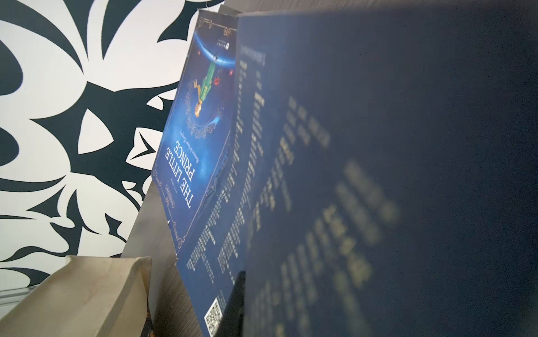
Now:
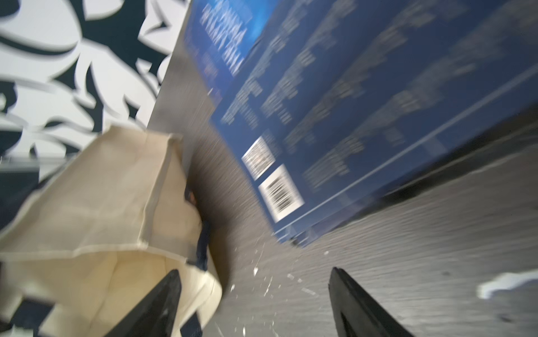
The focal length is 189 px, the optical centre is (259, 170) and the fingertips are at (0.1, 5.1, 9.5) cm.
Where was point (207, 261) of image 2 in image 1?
out of view
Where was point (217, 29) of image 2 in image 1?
[175, 166]
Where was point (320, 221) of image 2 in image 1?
out of view
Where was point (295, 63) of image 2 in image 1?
[235, 220]
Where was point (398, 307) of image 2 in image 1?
out of view
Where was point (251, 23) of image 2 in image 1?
[197, 165]
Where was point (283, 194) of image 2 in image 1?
out of view
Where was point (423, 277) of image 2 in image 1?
out of view
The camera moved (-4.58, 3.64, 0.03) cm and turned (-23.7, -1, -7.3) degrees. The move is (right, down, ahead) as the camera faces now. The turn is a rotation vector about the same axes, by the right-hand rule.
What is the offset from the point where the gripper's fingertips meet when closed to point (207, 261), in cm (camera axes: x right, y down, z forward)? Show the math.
Match in image 1: out of view, so can't triangulate
Depth: about 26.2 cm
Right of the camera: about -7.2 cm
Down from the camera: about 11.8 cm
From the fingertips = (right, down, depth) - fingertips = (-7.2, 11.8, 26.2) - (0.1, 5.1, 9.5) = (-7.3, 6.7, 16.7) cm
Between the fingers? no
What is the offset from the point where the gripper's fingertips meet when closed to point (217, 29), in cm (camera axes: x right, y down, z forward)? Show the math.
Match in image 1: (175, 166)
Lens distortion: small, but non-square pixels can throw off triangulation
Depth: about 21.0 cm
Right of the camera: about -4.6 cm
Down from the camera: about -14.5 cm
From the fingertips = (right, down, depth) - fingertips = (-4.6, -14.5, 21.0) - (0.1, 5.1, 9.5) = (-4.7, -19.6, 11.5) cm
Between the fingers? no
